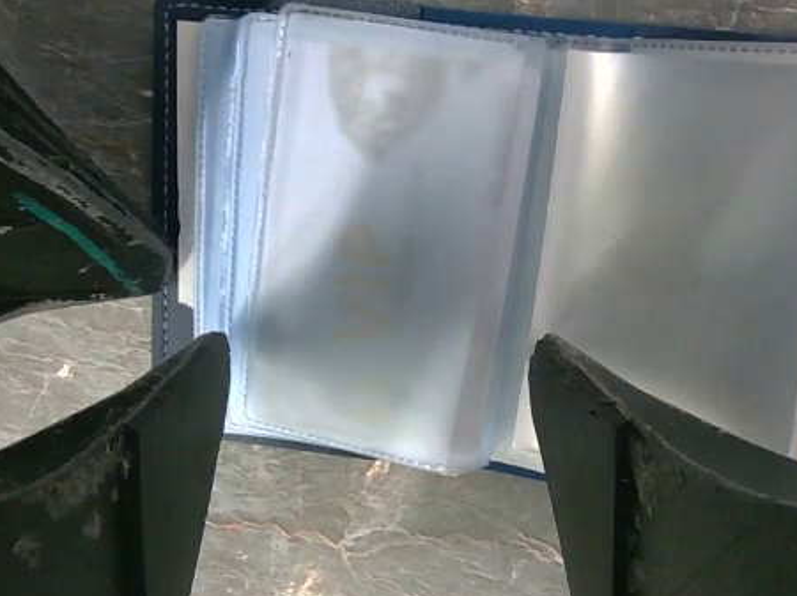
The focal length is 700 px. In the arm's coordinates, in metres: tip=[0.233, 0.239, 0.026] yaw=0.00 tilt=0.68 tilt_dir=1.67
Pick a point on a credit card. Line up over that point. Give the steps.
Credit card: at (376, 260)
Where the gripper would land: (378, 346)
Error right in the image ≈ 0.000 m
Error up in the image ≈ 0.019 m
Image right, in the arm's axes = (cos(yaw), sin(yaw)) = (cos(0.00), sin(0.00)) = (1.000, 0.000)
Image up, in the arm's axes = (-sin(yaw), cos(yaw)) = (0.000, 1.000)
Move = error right × image right + error up × image up = 0.000 × (1.000, 0.000) + 0.019 × (0.000, 1.000) = (0.000, 0.019) m
Goal = tip + move = (0.233, 0.239) + (0.000, 0.019) = (0.233, 0.258) m
Distance to move = √(0.000² + 0.019²) = 0.019 m
Lined up already (within 0.02 m)? 0.019 < 0.02, so yes
